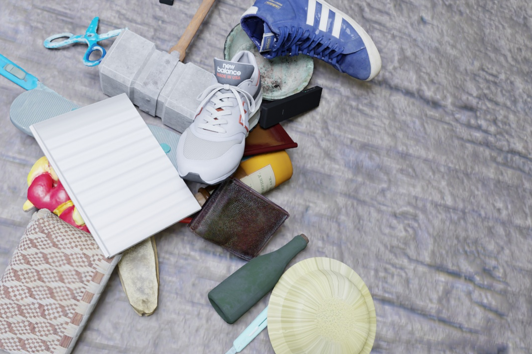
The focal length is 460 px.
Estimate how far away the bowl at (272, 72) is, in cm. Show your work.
Edges: (224, 44), (308, 83)
Physical span across the view ≈ 15.9 cm
Span in the image = √((308 - 224)² + (83 - 44)²) = 93 px
Depth = focal length × physical span / span in the image = 460 × 15.9 / 93 = 78.6 cm
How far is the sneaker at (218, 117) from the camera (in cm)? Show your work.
Edges: (248, 51), (196, 182)
Physical span across the view ≈ 19.4 cm
Span in the image = √((248 - 196)² + (182 - 51)²) = 141 px
Depth = focal length × physical span / span in the image = 460 × 19.4 / 141 = 63.3 cm
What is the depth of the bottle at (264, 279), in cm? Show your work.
Edges: (216, 311), (305, 236)
Physical span across the view ≈ 17.3 cm
Span in the image = √((305 - 216)² + (311 - 236)²) = 116 px
Depth = focal length × physical span / span in the image = 460 × 17.3 / 116 = 68.6 cm
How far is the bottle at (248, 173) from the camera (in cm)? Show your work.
Edges: (194, 194), (292, 170)
Physical span across the view ≈ 15.4 cm
Span in the image = √((292 - 194)² + (194 - 170)²) = 101 px
Depth = focal length × physical span / span in the image = 460 × 15.4 / 101 = 70.1 cm
